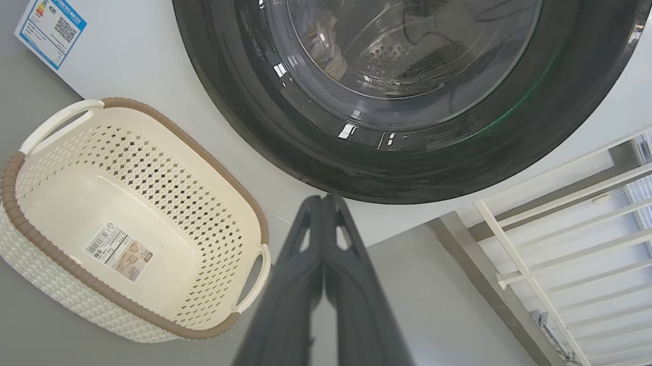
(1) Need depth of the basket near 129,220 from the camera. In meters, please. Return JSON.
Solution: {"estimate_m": 0.474}
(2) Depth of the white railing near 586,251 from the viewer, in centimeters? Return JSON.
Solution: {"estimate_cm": 149.9}
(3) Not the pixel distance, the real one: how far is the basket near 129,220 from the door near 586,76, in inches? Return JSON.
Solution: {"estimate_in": 22.7}
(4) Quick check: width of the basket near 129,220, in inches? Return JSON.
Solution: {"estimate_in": 11.0}
